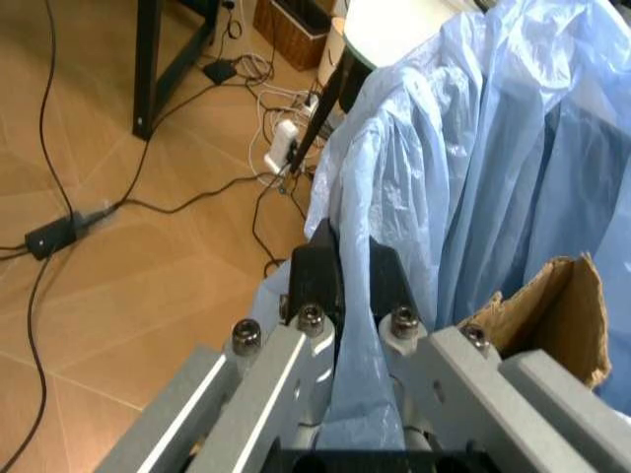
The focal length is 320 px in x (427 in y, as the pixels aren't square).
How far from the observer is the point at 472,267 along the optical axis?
6.80 inches

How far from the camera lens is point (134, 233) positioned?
94.3cm

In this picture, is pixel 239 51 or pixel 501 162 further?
pixel 239 51

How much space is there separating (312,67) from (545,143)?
1948 millimetres

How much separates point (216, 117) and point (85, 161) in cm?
52.2

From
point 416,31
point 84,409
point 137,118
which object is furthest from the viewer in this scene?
point 137,118

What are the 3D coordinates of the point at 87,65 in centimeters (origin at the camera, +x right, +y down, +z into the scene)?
(-87.1, -49.6, 119.3)

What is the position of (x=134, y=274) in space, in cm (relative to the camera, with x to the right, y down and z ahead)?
(-50.7, 7.4, 88.1)

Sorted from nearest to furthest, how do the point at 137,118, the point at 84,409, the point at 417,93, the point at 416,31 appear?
the point at 417,93
the point at 416,31
the point at 84,409
the point at 137,118

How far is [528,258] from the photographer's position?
16.5 centimetres

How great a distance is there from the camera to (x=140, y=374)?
0.767m

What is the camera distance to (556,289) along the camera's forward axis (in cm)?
10.8

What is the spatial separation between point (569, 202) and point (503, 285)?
0.141 feet

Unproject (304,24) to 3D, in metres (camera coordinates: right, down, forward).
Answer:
(-0.068, -0.927, 1.818)

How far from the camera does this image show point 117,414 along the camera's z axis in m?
0.709

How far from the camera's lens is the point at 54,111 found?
1031mm

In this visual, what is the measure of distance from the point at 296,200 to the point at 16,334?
898 mm

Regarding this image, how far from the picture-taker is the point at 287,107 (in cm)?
163.6

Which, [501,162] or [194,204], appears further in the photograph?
[194,204]

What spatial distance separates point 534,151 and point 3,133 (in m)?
1.291

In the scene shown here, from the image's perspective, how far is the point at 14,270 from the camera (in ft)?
2.499

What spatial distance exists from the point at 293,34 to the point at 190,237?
1225 millimetres

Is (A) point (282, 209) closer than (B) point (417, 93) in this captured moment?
No
